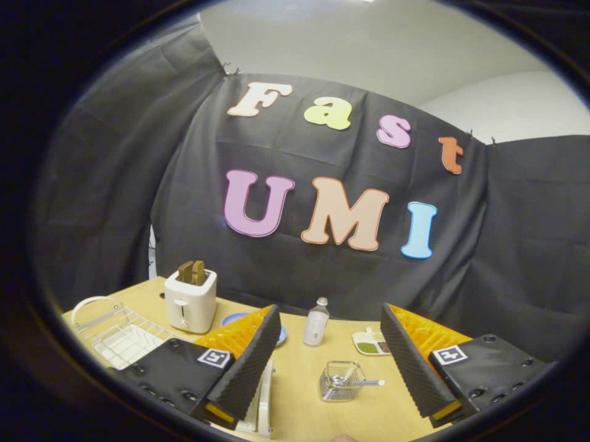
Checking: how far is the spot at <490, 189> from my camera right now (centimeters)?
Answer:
80.8 centimeters
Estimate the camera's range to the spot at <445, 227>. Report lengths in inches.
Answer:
33.0 inches
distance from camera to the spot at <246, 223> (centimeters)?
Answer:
88.9 centimeters
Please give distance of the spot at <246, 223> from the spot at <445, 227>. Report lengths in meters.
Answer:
1.000 meters
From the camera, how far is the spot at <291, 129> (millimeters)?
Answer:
930 millimeters
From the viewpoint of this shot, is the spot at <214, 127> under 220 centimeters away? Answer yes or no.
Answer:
Yes
